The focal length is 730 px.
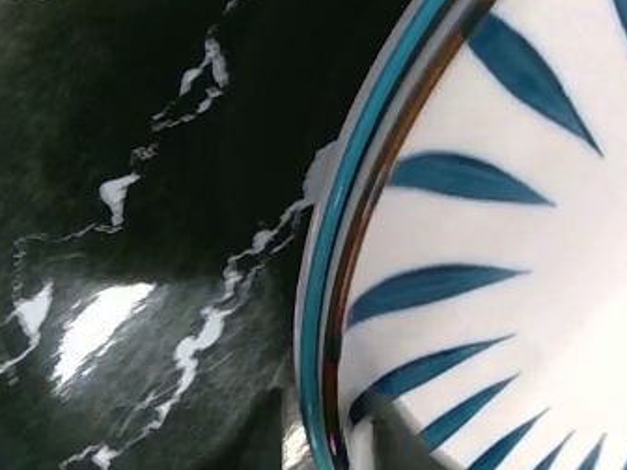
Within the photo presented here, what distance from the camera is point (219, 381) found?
18.7 centimetres

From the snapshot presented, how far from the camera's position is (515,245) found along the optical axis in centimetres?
15.3

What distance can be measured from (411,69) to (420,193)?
2.4 centimetres

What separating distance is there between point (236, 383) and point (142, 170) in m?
0.061

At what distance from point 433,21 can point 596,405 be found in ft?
0.370

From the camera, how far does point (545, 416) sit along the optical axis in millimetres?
178

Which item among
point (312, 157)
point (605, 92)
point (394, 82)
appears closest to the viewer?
point (394, 82)

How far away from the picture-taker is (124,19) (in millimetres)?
152

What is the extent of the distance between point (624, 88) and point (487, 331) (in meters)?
0.057

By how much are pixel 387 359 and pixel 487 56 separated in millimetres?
62

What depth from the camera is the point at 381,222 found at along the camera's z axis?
135 mm

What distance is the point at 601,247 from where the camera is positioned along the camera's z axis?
0.164 m

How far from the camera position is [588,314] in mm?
170

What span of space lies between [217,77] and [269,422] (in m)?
0.077

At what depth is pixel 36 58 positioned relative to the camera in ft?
0.492

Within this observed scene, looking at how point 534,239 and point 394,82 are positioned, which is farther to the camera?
point 534,239

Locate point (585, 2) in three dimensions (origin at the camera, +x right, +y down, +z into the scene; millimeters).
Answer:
(50, -42, 135)

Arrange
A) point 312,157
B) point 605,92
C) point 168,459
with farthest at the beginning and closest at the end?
1. point 168,459
2. point 312,157
3. point 605,92

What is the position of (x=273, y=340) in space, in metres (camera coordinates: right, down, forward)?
(-0.010, 0.027, 0.187)

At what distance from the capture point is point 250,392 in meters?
0.191

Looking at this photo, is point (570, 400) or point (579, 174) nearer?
point (579, 174)

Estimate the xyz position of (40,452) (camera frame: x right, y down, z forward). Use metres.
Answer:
(-0.069, 0.055, 0.182)
